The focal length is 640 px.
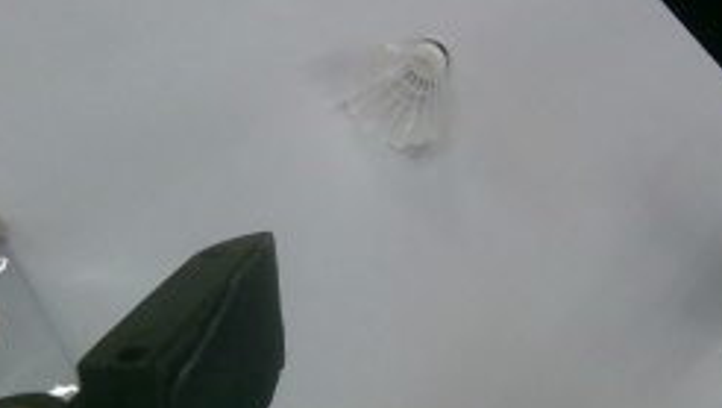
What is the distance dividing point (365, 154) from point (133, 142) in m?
0.122

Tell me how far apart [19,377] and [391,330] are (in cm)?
16.4

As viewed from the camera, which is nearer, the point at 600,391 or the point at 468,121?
the point at 600,391

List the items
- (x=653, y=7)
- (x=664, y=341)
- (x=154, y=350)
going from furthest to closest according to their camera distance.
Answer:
(x=653, y=7), (x=664, y=341), (x=154, y=350)

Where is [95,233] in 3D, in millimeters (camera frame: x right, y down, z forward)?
(-122, 14, 316)

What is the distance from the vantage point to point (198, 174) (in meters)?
0.342

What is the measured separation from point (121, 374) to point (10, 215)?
276mm

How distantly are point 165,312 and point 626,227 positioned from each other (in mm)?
388

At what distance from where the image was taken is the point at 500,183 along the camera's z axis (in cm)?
39.5

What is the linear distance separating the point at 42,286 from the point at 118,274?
0.030m

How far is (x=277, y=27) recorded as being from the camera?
400 mm

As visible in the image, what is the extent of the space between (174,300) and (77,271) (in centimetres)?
24.9

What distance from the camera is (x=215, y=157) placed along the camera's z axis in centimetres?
35.0

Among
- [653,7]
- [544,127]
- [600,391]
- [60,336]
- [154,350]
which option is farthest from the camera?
[653,7]

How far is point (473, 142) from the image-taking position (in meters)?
0.404

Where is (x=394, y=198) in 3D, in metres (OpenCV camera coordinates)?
(0.021, -0.003, 0.369)

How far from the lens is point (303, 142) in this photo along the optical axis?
0.369 meters

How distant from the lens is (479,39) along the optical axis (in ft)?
1.467

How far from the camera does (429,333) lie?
33.7cm

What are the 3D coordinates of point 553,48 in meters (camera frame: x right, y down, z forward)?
(0.144, -0.117, 0.466)

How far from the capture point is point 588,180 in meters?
0.417

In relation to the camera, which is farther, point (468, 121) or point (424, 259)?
point (468, 121)
